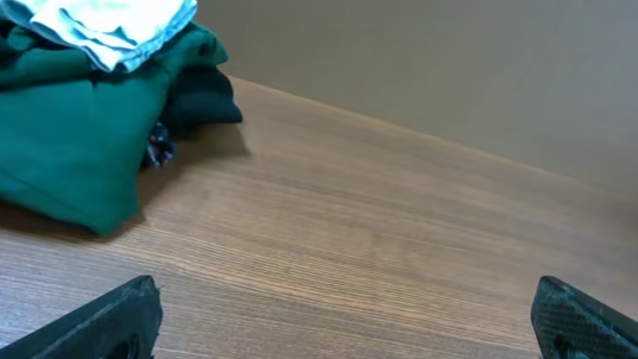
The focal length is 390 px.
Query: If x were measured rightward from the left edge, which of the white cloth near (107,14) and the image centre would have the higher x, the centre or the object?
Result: the centre
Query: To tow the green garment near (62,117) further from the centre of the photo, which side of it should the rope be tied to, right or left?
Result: left
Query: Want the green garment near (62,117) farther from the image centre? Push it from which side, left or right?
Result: right
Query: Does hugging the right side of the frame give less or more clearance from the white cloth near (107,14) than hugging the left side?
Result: more
